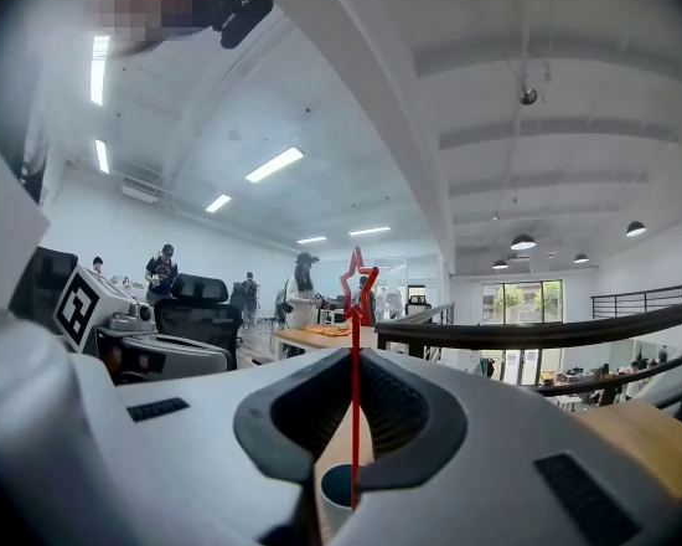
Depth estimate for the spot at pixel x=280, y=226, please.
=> 6739 mm
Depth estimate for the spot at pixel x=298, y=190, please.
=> 4705 mm
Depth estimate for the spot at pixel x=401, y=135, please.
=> 1050 mm
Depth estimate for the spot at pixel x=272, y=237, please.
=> 6619 mm
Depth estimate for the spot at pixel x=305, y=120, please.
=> 2532 mm
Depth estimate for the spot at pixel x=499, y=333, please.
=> 502 mm
